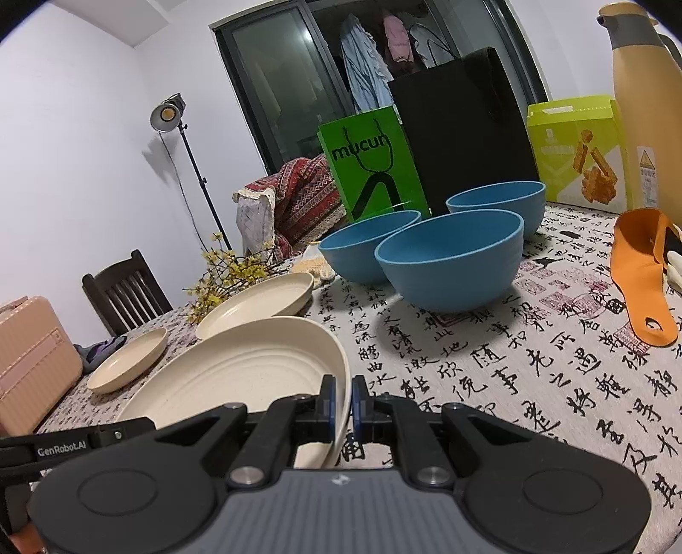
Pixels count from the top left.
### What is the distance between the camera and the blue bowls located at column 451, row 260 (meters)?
About 0.227 meters.

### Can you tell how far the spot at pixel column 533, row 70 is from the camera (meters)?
About 1.698 meters from the camera.

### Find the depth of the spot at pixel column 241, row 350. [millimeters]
The spot at pixel column 241, row 350 sits about 223 millimeters away.

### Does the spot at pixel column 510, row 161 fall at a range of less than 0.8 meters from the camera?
Yes.

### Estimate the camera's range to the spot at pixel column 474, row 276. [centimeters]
Somewhere near 23.4 centimeters.

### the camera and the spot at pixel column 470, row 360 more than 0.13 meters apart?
Yes.

